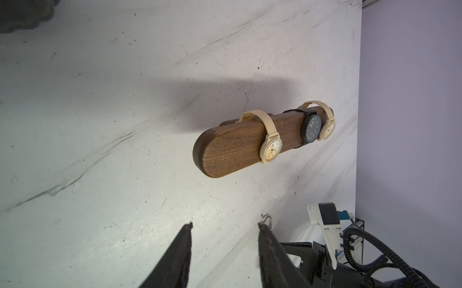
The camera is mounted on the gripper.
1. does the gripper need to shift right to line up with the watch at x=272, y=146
yep
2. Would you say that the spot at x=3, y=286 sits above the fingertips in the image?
nope
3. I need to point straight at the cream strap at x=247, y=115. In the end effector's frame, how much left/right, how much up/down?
0.027 m right; 0.021 m up
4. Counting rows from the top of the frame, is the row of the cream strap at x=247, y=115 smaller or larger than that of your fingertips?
smaller
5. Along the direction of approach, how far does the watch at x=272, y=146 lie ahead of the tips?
about 0.109 m
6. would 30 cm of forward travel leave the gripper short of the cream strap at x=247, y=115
nope
